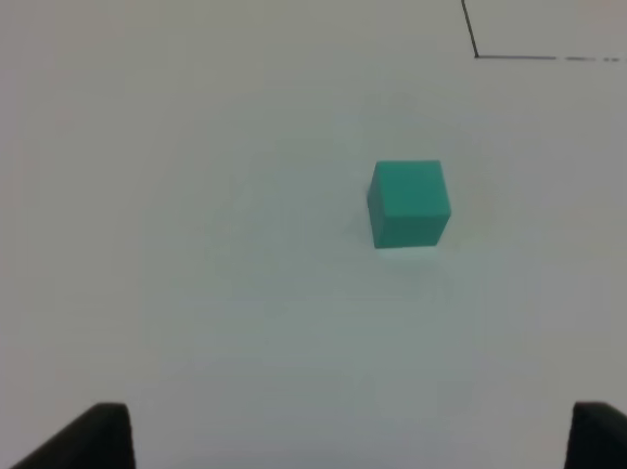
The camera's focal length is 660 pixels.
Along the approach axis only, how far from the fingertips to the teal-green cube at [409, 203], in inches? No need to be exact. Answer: The teal-green cube at [409, 203] is 10 in ahead.
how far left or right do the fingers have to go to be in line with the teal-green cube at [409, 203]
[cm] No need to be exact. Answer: 4 cm to the right to line up with the teal-green cube at [409, 203].
